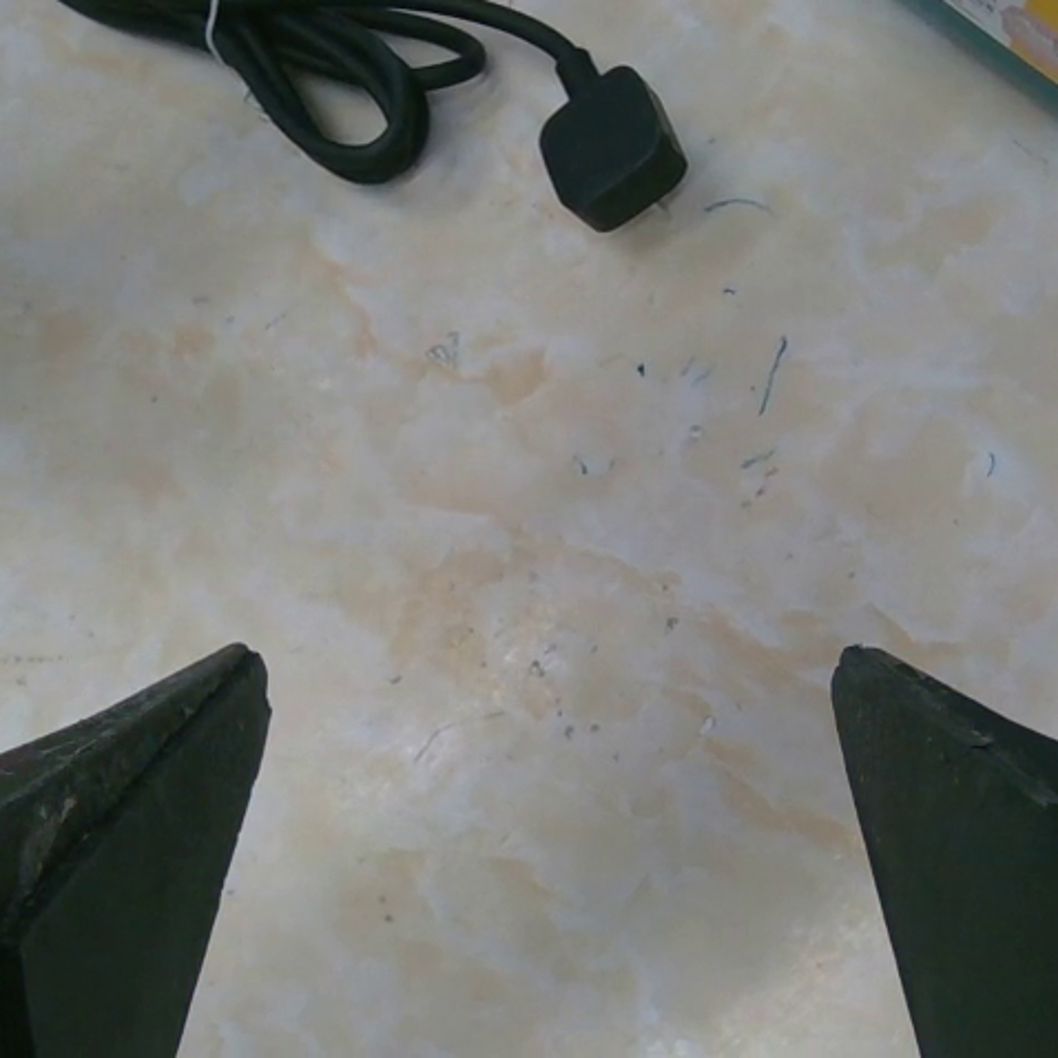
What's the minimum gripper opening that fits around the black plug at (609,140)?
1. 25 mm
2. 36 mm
2
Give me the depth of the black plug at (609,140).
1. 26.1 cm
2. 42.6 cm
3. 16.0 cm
1
